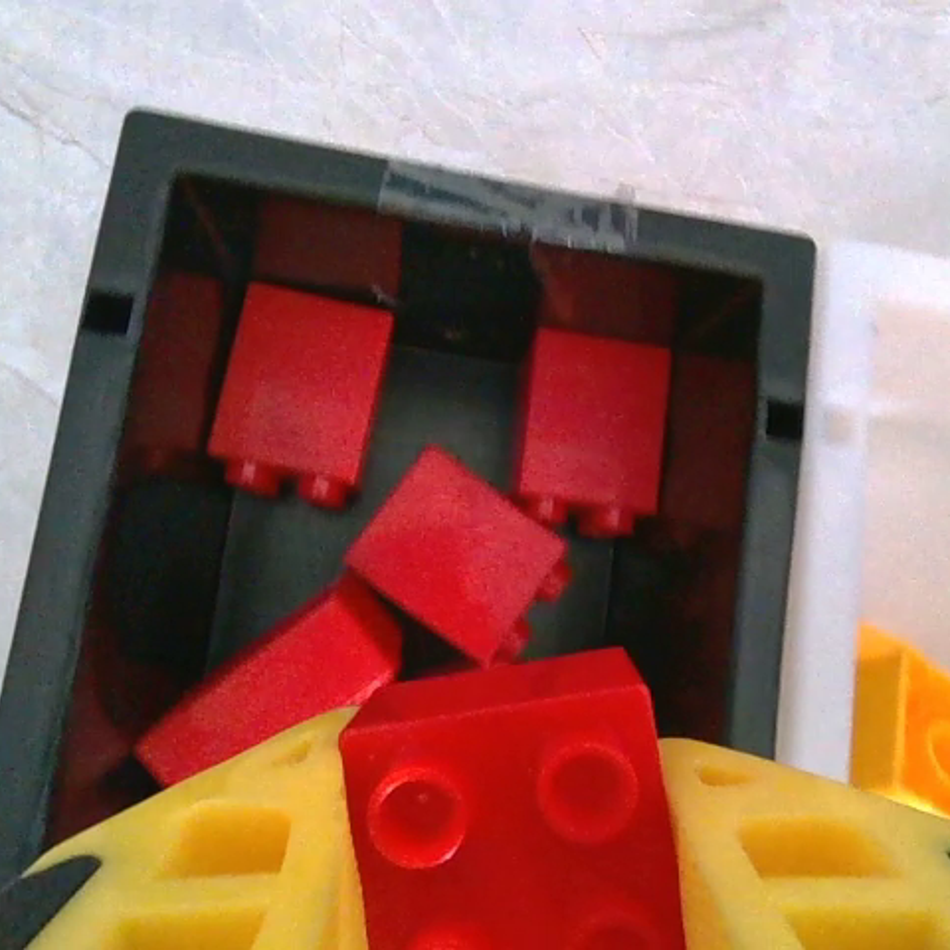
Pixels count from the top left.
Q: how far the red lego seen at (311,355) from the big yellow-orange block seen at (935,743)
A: Roughly 0.148 m
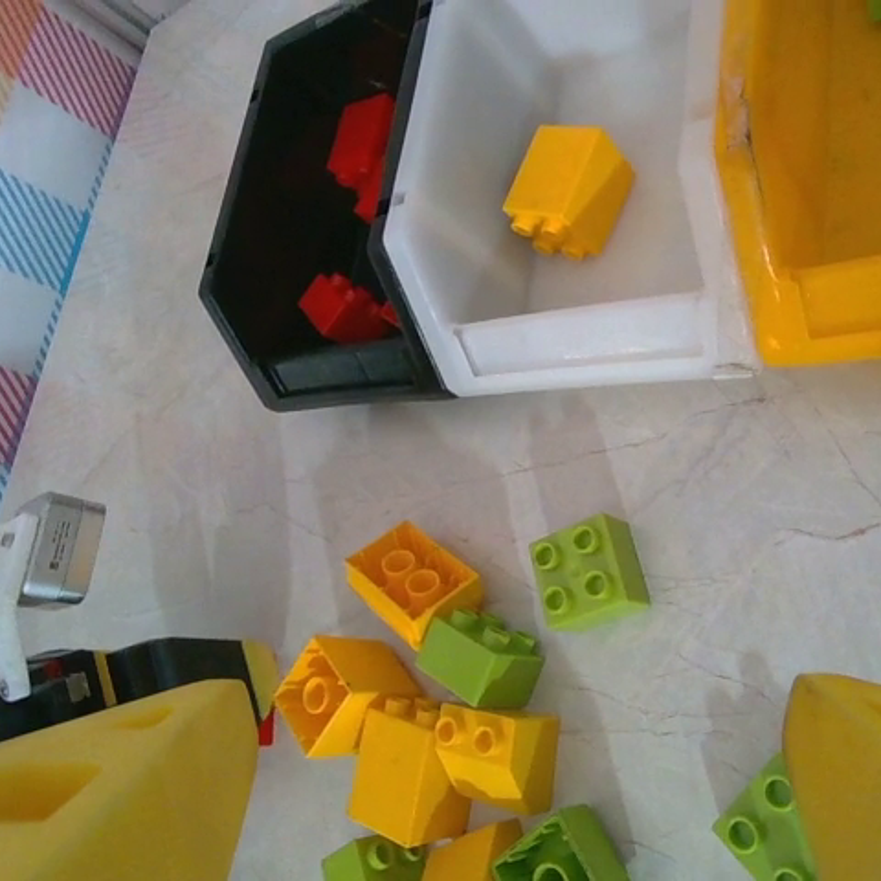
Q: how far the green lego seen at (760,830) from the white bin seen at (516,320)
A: Roughly 0.174 m
